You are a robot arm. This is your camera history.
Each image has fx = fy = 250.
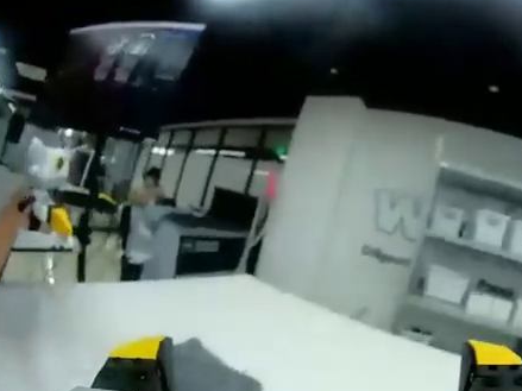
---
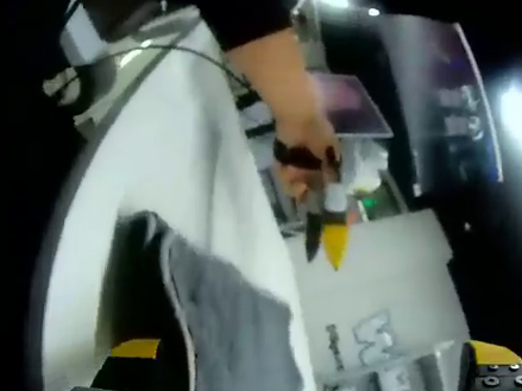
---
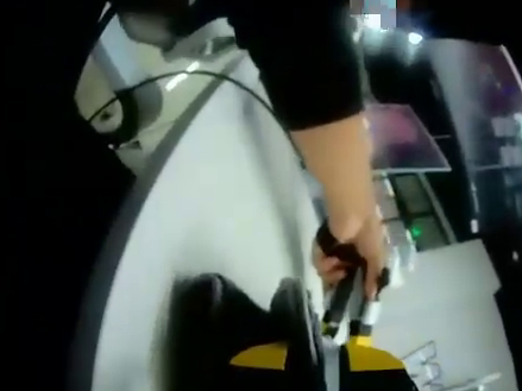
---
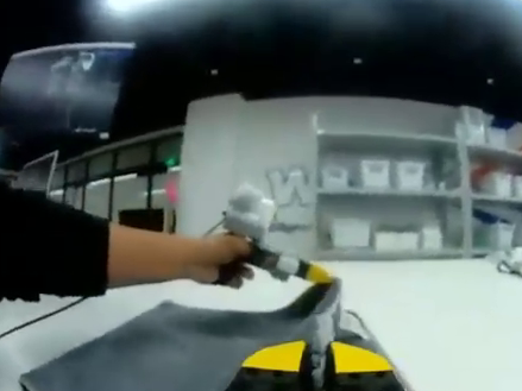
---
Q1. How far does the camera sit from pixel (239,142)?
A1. 3.05 m

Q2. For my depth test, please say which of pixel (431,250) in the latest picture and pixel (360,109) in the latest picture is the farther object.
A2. pixel (360,109) in the latest picture

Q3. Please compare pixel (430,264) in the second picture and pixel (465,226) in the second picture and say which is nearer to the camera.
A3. pixel (465,226) in the second picture

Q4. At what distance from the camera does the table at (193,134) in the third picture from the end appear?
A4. 0.29 m

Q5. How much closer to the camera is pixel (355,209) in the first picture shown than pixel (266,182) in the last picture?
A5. 0.40 m

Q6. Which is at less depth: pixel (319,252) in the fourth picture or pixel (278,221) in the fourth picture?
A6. pixel (319,252) in the fourth picture

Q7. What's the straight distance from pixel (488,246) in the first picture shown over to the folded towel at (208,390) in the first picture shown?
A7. 1.96 m

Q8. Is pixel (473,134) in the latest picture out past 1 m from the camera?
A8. yes

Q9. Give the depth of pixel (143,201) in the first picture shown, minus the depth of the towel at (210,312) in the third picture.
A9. 2.77 m

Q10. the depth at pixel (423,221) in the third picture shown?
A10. 3.43 m

